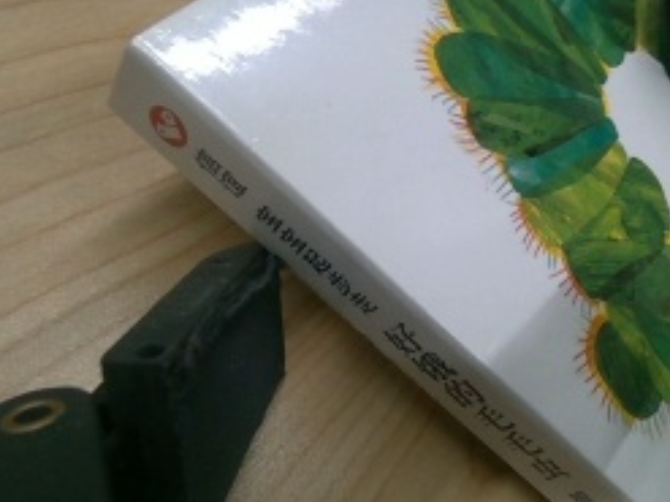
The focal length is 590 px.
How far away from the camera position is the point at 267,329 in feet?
0.279

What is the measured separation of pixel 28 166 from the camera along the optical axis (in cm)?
11.4

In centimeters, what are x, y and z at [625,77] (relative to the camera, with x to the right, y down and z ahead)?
(6.1, -3.7, 11.6)

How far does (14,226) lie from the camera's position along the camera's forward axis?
108 millimetres

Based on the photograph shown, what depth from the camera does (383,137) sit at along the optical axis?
85mm

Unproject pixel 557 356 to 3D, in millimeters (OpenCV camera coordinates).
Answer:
(33, 16, 85)

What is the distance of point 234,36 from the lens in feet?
0.272

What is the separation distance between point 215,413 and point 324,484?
0.036 m

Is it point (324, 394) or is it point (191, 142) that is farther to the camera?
point (324, 394)

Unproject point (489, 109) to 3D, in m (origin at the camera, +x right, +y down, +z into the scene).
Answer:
(0.026, -0.023, 0.095)

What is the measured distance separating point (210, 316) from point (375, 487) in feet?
0.161

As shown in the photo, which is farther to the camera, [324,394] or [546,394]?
[324,394]

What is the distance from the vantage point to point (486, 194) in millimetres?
89

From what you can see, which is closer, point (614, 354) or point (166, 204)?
point (614, 354)

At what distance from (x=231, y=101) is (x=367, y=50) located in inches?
0.93

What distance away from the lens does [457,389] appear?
0.085 metres

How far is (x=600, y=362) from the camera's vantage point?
0.287 feet

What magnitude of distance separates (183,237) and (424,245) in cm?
5.3

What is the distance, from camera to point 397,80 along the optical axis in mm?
90

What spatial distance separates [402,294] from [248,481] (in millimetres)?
41

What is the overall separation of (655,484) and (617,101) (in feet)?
0.236
